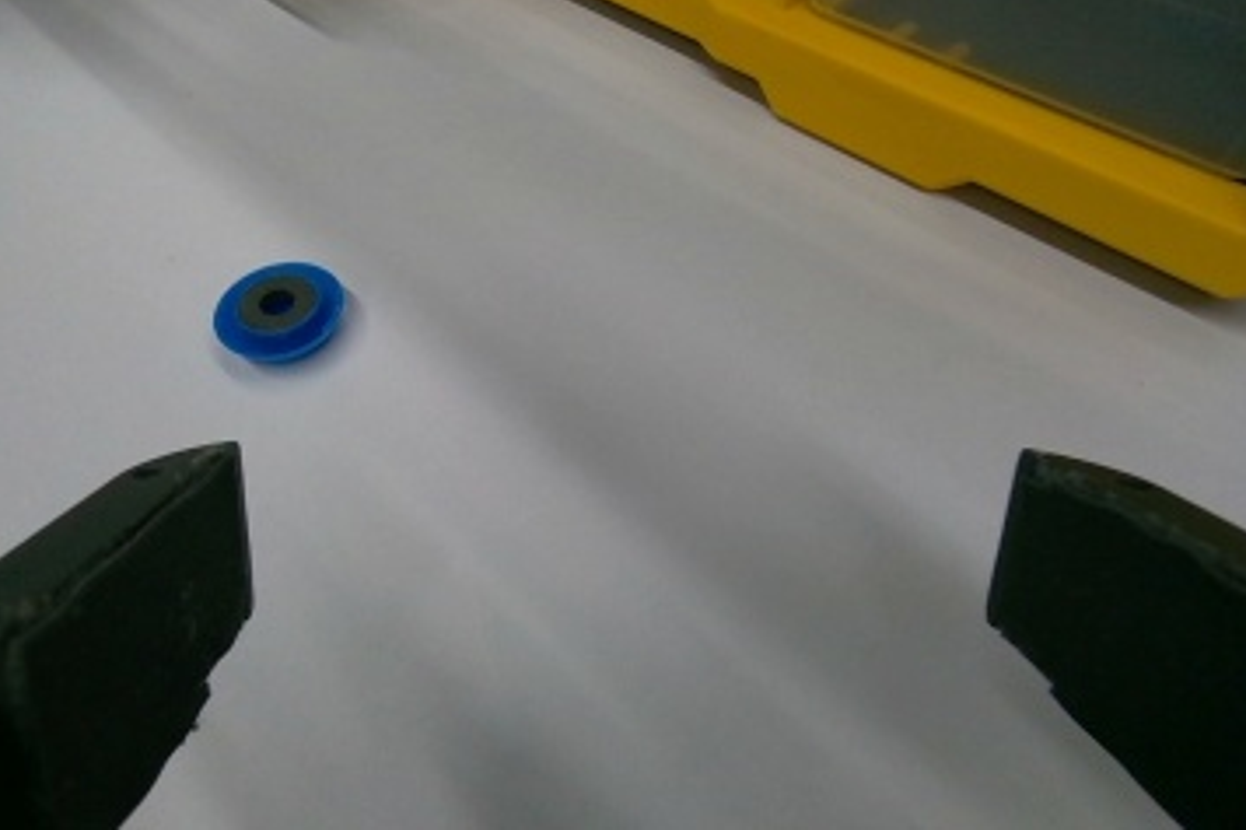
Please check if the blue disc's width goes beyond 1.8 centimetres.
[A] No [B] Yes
B

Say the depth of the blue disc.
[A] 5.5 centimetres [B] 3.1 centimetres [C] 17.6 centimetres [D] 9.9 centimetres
C

